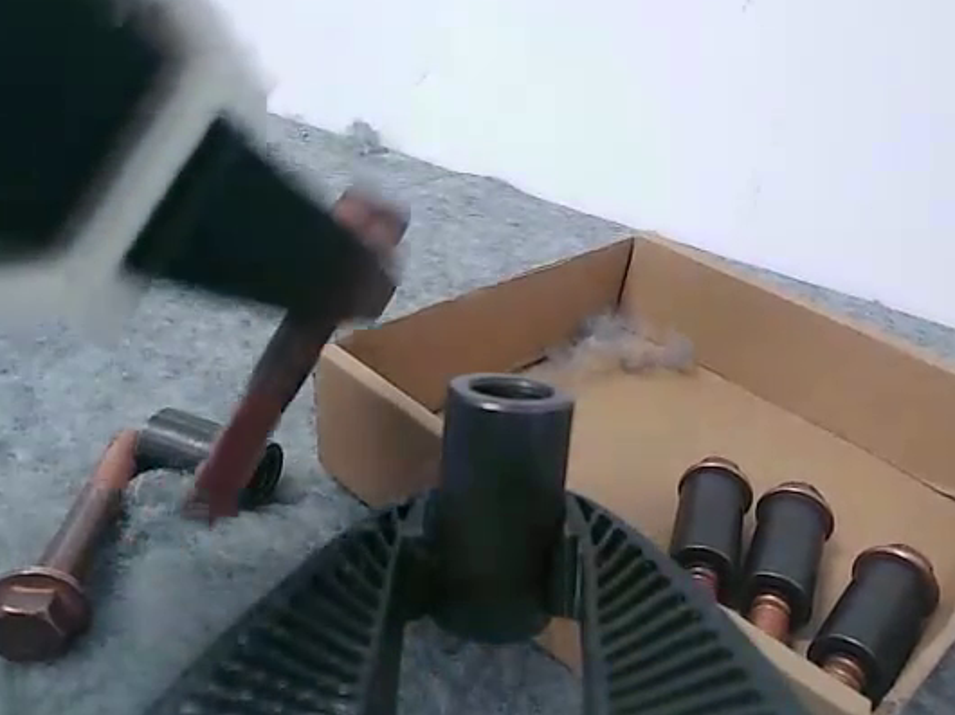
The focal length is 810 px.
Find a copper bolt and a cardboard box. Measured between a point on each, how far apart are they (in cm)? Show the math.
Copper bolt: pixel (772, 609), depth ~ 21.2 cm
Cardboard box: pixel (928, 456), depth ~ 28.9 cm
Difference in the image plane ~ 8.2 cm
Depth difference = 28.9 - 21.2 = 7.7 cm
Straight-line distance = sqrt(difference in the image plane**2 + depth difference**2) = sqrt(8.2**2 + 7.7**2) = 11.2 cm
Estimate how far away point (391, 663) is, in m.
0.10
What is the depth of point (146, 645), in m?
0.19
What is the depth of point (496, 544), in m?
0.11
